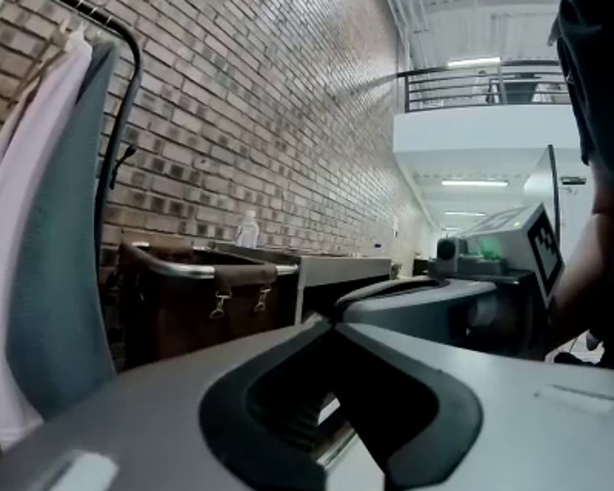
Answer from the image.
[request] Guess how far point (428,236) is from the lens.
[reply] 5.76 m
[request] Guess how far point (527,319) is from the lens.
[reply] 0.12 m
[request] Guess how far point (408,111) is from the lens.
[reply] 2.78 m
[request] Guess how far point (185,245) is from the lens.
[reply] 0.77 m
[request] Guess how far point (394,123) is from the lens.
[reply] 2.83 m
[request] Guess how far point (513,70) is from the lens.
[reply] 1.94 m
